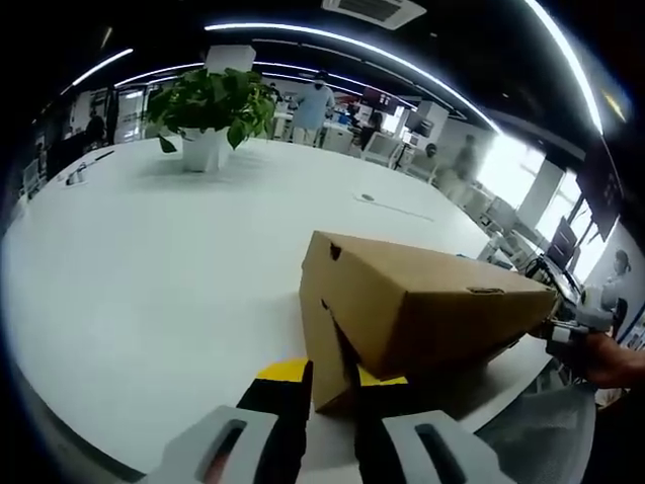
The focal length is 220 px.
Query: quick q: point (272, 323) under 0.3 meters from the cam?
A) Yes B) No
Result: A) Yes
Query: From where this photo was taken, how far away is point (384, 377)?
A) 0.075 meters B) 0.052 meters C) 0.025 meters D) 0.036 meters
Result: A) 0.075 meters
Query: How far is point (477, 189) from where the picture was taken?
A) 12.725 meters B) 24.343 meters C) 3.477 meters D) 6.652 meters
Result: C) 3.477 meters
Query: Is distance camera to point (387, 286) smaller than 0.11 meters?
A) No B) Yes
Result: B) Yes
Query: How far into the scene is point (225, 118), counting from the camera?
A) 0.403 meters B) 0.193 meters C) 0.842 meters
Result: A) 0.403 meters
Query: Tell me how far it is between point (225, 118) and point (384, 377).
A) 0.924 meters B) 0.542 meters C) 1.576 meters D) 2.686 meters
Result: B) 0.542 meters
